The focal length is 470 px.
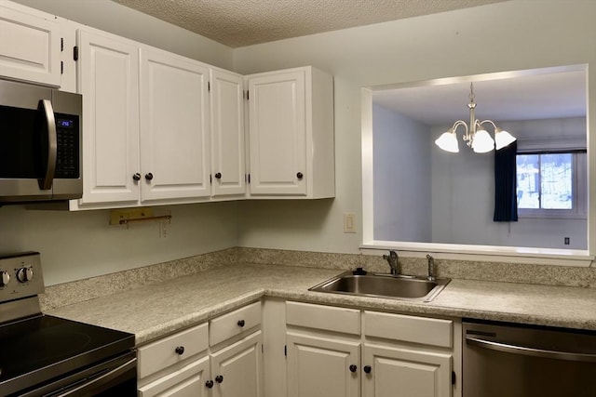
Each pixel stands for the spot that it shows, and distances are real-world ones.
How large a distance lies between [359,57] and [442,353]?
173 cm

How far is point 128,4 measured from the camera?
2.38 m

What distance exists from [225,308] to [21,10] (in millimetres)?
1395

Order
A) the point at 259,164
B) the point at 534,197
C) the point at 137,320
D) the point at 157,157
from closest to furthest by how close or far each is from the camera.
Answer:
the point at 137,320 → the point at 157,157 → the point at 259,164 → the point at 534,197

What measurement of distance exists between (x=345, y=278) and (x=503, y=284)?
83cm

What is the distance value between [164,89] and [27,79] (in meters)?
0.69

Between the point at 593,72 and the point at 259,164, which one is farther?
the point at 259,164

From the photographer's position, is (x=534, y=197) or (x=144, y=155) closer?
(x=144, y=155)

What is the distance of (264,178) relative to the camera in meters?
2.77

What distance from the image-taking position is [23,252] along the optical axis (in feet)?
6.31

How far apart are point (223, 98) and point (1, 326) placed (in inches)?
60.5

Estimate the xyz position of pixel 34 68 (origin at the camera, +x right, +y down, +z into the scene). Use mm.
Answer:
(-932, -462, 1658)

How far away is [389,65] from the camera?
107 inches

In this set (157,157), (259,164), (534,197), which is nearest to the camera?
(157,157)

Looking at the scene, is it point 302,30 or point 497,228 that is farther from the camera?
point 497,228

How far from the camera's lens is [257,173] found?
279 centimetres

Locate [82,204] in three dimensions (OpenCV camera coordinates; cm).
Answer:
(-85, 2, 184)

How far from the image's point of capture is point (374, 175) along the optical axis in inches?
213

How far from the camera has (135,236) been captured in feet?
8.09

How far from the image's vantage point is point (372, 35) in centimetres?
277

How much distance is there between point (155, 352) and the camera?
1.76 metres

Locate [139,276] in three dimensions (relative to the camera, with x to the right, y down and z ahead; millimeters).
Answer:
(-835, 412, 2463)

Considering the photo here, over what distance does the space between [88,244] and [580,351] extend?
6.98ft
